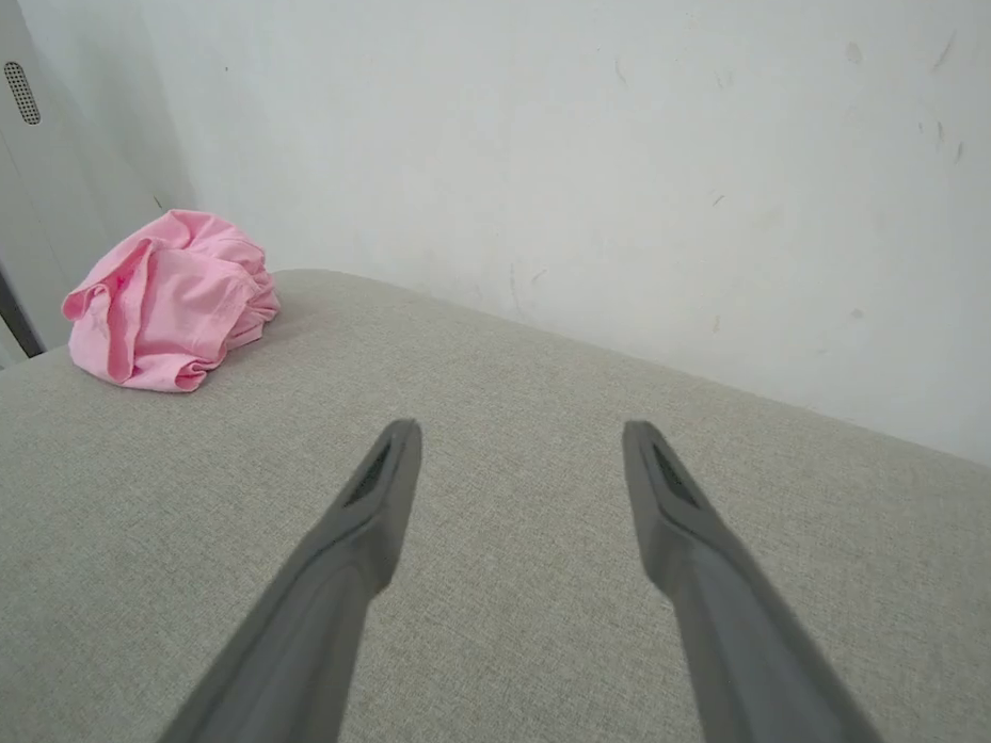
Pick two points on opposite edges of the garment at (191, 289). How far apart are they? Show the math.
Actual span ≈ 16.2 cm
Edges: (87, 371), (252, 241)
Span in pixels = sqrt((252 - 87)^2 + (371 - 241)^2) = 210 px
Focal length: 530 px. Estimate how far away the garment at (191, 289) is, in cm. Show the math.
Depth = focal length * actual span / span in pixels = 530 * 16.2 / 210 = 40.9 cm
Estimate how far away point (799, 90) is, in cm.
43.9
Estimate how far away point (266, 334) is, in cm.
47.0
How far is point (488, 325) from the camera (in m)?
0.524
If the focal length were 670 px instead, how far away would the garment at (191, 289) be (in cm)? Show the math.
Depth = focal length * actual span / span in pixels = 670 * 16.2 / 210 = 51.7 cm
